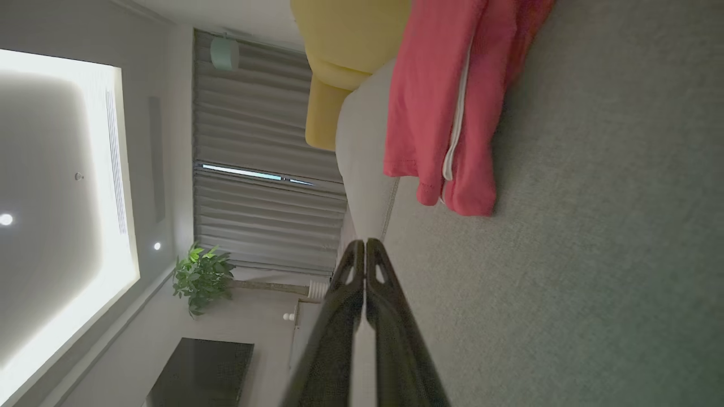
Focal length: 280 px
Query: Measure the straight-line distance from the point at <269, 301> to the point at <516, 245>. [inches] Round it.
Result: 150
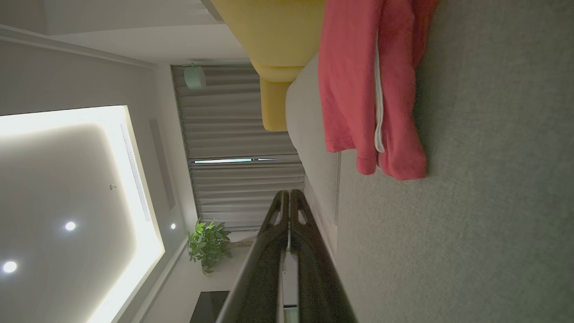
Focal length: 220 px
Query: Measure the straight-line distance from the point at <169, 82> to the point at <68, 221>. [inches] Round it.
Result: 90
